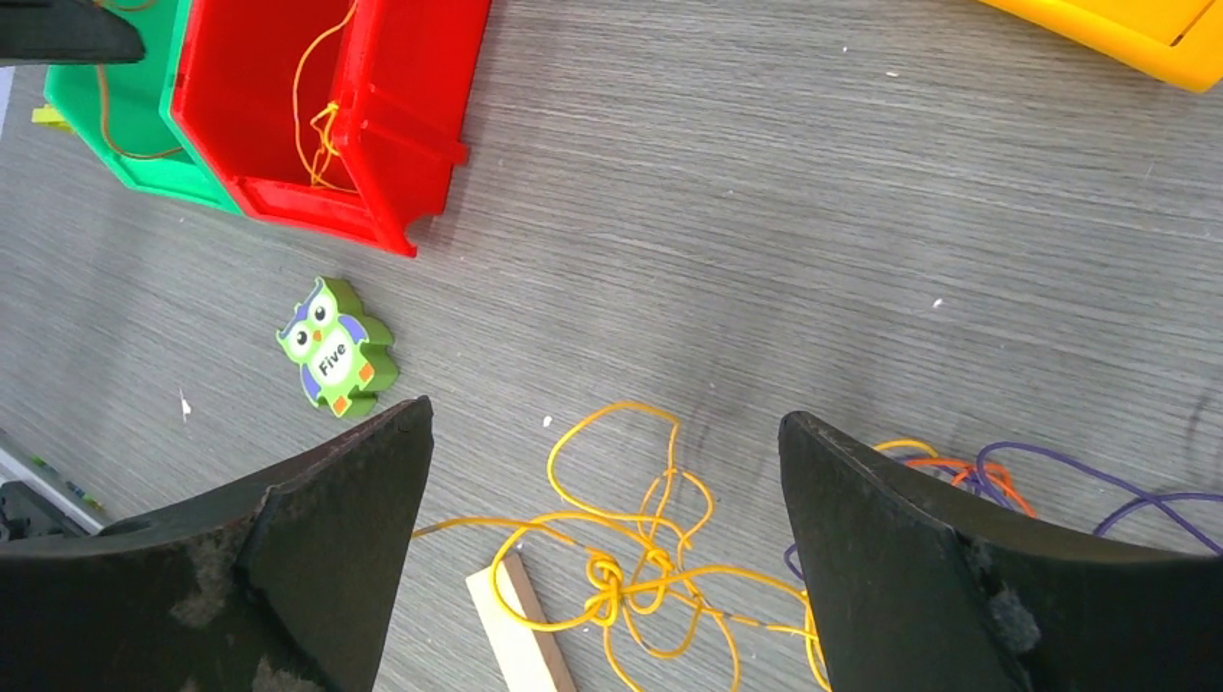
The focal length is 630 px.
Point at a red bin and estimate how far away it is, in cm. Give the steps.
Location: (388, 71)
Edges: (176, 86), (460, 130)
Size in the image = √((460 - 176)² + (130 - 86)²) = 287 px
Actual size ≈ 13.4 cm
Depth = focal length × actual size / size in the image = 630 × 13.4 / 287 = 29.4 cm
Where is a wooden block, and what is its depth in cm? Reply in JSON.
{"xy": [545, 659], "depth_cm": 27.9}
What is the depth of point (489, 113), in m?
0.318
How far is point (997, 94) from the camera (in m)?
0.225
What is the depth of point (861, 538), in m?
0.100
